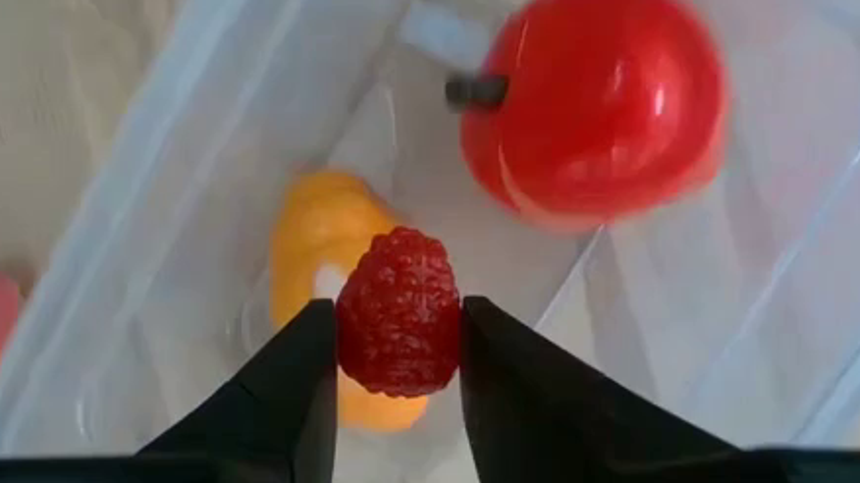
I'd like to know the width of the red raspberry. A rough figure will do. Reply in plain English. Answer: From the image, the width of the red raspberry is estimated at 20 millimeters.
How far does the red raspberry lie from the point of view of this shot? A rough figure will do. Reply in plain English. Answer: The z-distance from the camera to the red raspberry is 101 millimeters.
